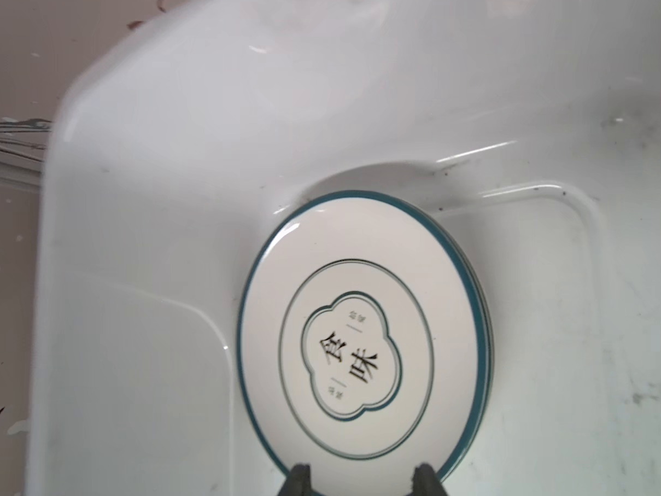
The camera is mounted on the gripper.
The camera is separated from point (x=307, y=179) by 0.267 m.
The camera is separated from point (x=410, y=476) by 0.194 m.
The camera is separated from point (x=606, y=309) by 0.168 m.
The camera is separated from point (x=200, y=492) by 0.244 m.
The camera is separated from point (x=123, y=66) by 0.174 m.
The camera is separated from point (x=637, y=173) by 0.165 m.
